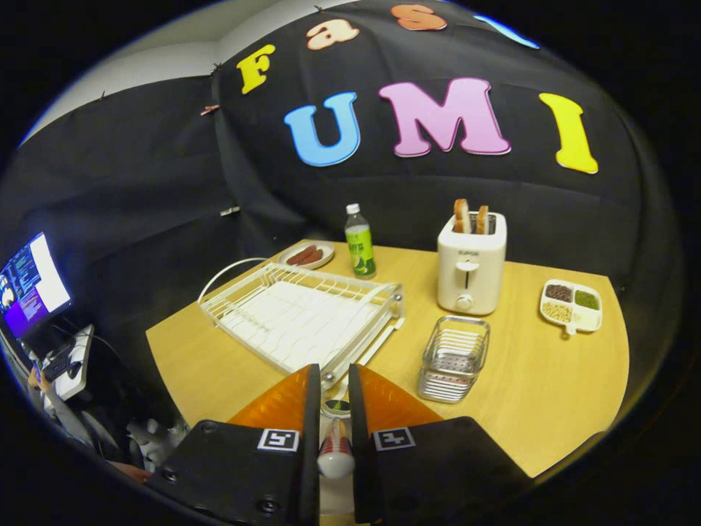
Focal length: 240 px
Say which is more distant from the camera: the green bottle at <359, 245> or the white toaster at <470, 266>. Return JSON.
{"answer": "green bottle"}
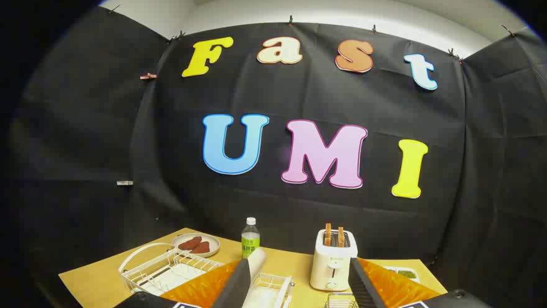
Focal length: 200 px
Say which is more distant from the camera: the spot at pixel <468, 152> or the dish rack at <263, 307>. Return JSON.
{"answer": "spot at pixel <468, 152>"}
